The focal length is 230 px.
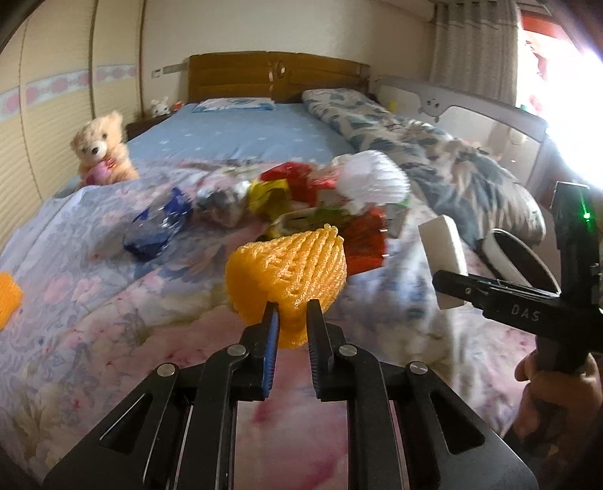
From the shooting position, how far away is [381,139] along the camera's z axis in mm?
720

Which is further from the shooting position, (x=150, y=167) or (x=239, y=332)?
(x=150, y=167)

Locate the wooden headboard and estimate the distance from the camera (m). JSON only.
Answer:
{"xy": [275, 75], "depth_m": 1.748}

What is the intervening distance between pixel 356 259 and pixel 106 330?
0.814 feet

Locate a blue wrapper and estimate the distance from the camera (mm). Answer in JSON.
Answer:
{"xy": [158, 226], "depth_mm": 218}

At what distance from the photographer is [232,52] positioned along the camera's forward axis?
5.108 ft

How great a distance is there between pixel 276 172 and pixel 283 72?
2.091 m

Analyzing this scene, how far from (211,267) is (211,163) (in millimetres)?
470

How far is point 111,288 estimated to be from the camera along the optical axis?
7.43 inches

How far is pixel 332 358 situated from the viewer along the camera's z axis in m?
0.071

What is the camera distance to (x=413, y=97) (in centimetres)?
127.5

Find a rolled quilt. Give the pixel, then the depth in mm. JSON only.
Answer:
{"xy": [433, 151], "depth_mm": 600}

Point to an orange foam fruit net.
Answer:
(286, 268)

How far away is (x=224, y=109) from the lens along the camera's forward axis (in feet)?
4.989

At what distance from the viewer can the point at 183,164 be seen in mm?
590

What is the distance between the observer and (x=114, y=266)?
21.3 cm

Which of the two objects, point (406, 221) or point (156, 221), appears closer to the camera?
point (156, 221)

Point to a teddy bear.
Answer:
(100,151)

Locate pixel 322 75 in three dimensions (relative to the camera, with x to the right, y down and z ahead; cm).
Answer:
(30.4, -164.7, 177.1)

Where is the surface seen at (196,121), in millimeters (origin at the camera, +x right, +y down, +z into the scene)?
(-577, -773, 1200)

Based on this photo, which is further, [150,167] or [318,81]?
[318,81]
